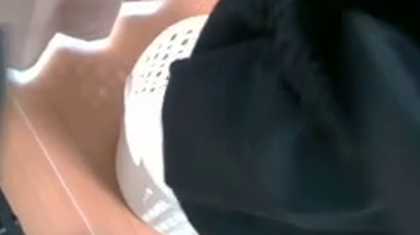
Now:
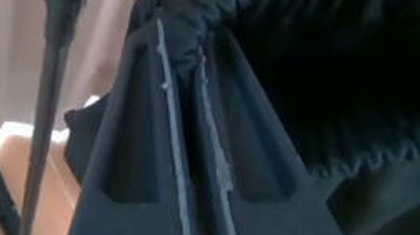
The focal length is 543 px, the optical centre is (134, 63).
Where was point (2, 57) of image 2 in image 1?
out of view
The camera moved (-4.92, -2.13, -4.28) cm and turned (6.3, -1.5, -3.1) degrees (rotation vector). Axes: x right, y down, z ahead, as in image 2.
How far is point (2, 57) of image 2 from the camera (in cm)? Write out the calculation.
Same point in image 1: out of view, so can't triangulate
Estimated depth ≈ 90.4 cm
